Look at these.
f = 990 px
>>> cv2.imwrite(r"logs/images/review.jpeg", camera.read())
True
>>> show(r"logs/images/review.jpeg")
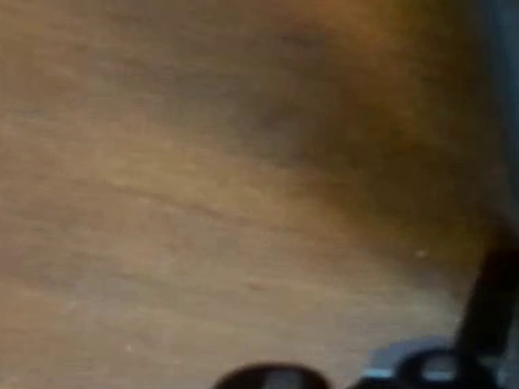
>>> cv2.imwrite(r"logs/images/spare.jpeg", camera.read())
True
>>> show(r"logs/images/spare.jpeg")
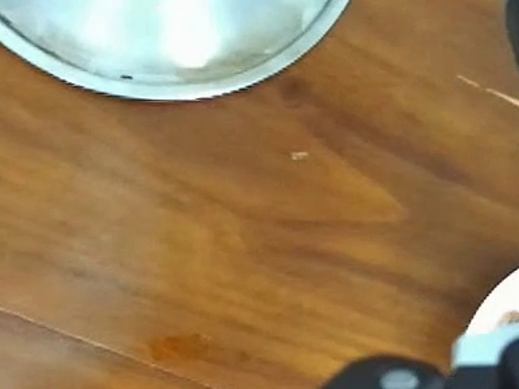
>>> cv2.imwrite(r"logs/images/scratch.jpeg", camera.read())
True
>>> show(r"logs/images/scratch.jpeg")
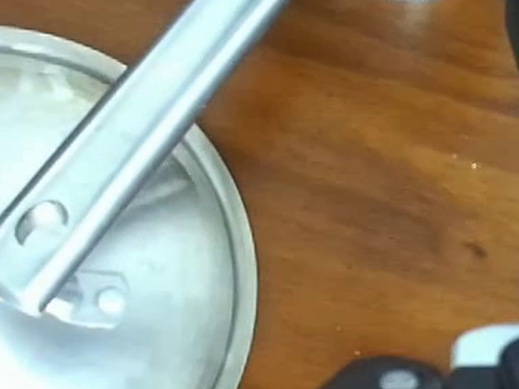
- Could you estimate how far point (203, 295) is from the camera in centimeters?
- 37.7 cm
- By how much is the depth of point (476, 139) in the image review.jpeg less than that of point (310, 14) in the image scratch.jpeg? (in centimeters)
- 25.1 cm
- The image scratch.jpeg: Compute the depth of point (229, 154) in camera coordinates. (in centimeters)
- 38.9 cm
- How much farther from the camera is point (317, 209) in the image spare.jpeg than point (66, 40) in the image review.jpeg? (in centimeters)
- 30.4 cm
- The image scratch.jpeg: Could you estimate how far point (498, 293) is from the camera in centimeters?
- 37.8 cm
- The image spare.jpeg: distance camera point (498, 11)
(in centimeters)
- 48.3 cm
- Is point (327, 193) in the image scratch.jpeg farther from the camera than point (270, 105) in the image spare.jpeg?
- no
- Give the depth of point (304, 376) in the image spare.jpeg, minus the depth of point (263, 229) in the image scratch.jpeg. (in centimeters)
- 6.2 cm
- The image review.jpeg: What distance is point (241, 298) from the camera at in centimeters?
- 16.5 cm
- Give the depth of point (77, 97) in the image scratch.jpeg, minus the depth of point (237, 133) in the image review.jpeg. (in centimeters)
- 23.5 cm
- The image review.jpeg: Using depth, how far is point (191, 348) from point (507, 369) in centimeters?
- 6.5 cm
